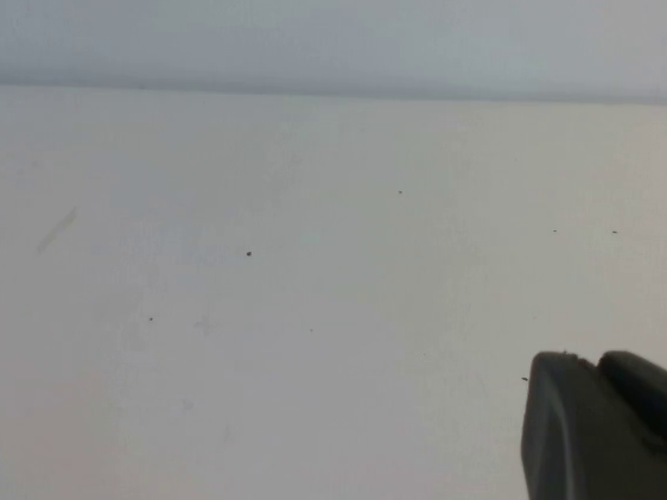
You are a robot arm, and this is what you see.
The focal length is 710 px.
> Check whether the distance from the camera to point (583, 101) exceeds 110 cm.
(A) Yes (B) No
B
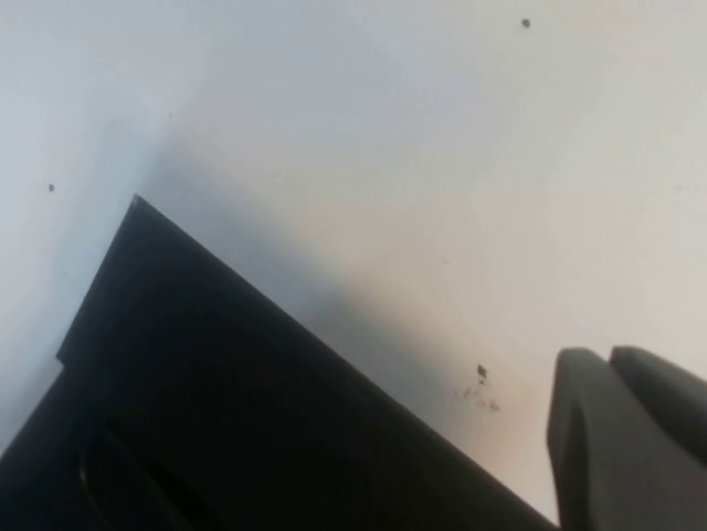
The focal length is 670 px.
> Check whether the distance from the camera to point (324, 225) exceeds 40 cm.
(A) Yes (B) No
B
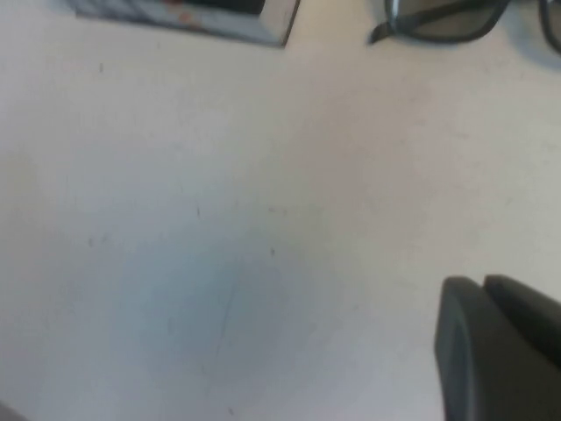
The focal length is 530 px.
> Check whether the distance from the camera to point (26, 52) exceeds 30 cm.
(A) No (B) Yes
B
